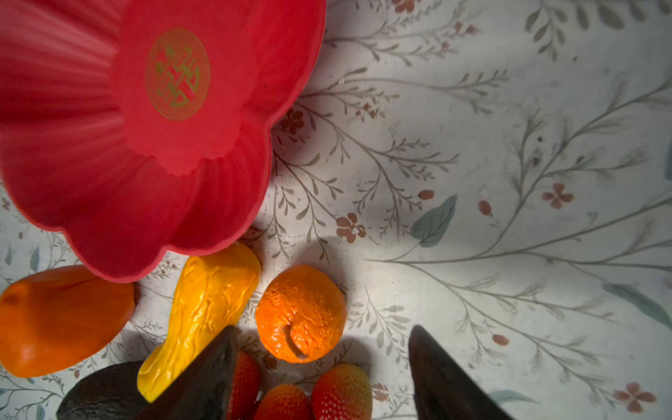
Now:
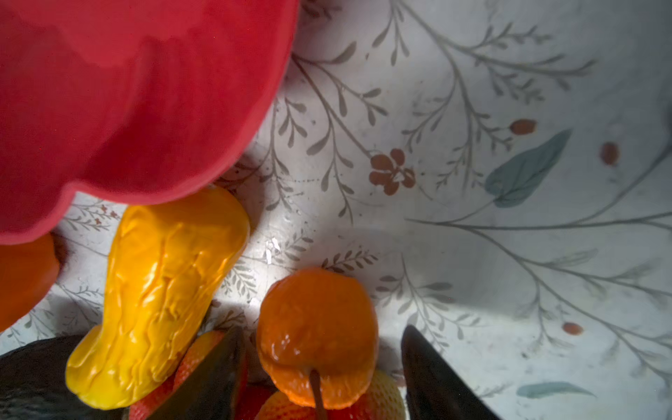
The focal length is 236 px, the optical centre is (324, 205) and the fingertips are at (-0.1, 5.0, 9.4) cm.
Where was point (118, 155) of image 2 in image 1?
[188, 228]
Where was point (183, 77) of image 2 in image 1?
[222, 179]
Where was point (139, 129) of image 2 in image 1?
[199, 211]
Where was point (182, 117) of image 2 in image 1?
[222, 202]
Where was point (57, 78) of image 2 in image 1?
[153, 184]
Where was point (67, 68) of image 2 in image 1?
[159, 178]
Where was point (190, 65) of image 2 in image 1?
[226, 172]
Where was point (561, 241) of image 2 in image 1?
[472, 269]
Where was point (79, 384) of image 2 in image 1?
[147, 385]
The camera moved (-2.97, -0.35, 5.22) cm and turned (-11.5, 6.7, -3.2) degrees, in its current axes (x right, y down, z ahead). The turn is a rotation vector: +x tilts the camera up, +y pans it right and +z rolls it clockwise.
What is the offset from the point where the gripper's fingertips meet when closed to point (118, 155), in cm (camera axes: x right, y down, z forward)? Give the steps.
In image 1: (188, 228)
Lens distortion: small
Corrected for the turn = (188, 228) rotated by (11.5, -6.7, 3.2) degrees = (148, 171)
Shift in x = 148 - 118 = 30 px
Pixels from centre = 148 - 324 = -176 px
Depth = (focal length × move right - pixels from centre × move ahead) / shift = (236 × (-2.97) - (-176) × 5.22) / 30 = (-700.92 - (-918.72)) / 30 = 217.8 / 30 = 7.3 cm
Right of the camera = (x - centre x) × depth / focal length = (118 - 324) × 7.3 / 236 = -6.4 cm
Down from the camera = (y - centre y) × depth / focal length = (155 - 205) × 7.3 / 236 = -1.5 cm
Offset = (right, down, depth) - fingertips = (-6.4, -1.5, 7.3) - (-0.1, 5.0, 9.4) = (-6.3, -6.5, -2.1) cm
Between the fingers? no
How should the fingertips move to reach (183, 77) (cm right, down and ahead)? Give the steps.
In image 1: (222, 179)
Lens distortion: small, but non-square pixels can throw off triangulation
Depth ≈ 9.2 cm
Right of the camera ≈ -5.5 cm
Down from the camera ≈ -4.7 cm
Offset = (right, down, depth) - fingertips = (-5.5, -4.7, 9.2) - (-0.1, 5.0, 9.4) = (-5.4, -9.7, -0.2) cm
Between the fingers? no
